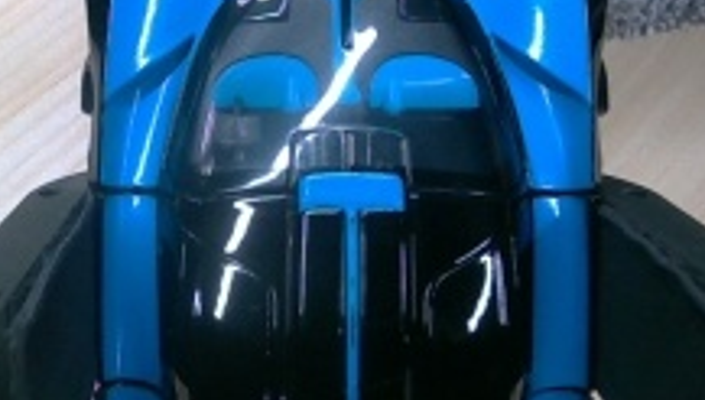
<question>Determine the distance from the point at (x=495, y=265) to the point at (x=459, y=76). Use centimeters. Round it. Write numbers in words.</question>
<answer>two centimetres</answer>
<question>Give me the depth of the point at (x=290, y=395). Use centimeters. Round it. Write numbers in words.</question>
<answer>seven centimetres</answer>
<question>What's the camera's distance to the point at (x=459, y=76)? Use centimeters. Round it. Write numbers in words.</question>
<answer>eight centimetres</answer>
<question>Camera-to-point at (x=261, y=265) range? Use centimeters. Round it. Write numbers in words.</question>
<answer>seven centimetres</answer>
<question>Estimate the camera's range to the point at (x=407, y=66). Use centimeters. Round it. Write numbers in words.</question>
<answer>eight centimetres</answer>
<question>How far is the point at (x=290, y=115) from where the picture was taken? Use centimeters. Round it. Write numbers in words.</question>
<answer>eight centimetres</answer>
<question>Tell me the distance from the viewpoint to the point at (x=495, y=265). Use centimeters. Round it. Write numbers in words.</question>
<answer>eight centimetres</answer>
